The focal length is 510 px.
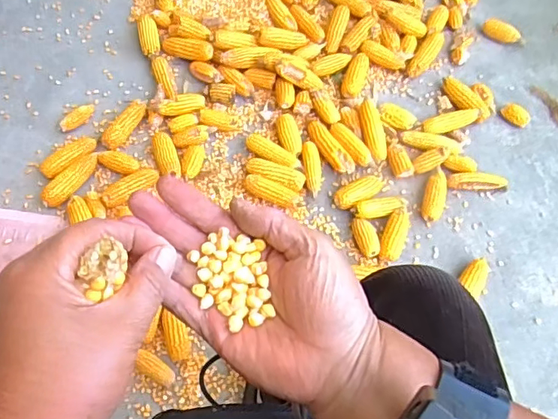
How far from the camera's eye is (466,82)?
4.336 feet

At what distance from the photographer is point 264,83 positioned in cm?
119.8

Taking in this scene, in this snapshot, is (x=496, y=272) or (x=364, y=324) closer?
(x=364, y=324)

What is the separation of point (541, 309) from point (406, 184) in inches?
14.05

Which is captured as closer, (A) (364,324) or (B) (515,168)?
(A) (364,324)

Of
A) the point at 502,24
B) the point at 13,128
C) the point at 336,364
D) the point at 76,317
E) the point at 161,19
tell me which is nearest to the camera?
the point at 76,317

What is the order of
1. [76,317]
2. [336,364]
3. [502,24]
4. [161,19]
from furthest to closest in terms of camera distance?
[502,24]
[161,19]
[336,364]
[76,317]

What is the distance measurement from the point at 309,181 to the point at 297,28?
1.327ft

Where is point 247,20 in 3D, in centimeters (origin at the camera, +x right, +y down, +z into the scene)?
(-8.0, -46.3, 125.4)

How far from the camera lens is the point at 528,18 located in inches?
54.82

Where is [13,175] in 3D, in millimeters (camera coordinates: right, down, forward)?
(-574, -73, 1052)

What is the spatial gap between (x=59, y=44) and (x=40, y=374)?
118.3 cm

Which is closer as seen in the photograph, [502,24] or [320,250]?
[320,250]

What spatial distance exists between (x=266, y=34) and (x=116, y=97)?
0.383 meters

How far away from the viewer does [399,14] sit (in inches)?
50.94

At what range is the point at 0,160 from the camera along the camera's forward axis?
1061 mm

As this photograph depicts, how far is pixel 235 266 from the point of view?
1.013 feet

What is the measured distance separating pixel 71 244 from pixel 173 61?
3.414ft

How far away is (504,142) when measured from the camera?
1.251 meters

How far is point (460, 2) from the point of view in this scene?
4.476 feet

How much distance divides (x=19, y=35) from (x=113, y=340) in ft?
4.007

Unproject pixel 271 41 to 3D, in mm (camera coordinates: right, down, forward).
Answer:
(-21, -396, 1213)

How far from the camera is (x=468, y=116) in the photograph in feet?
3.900
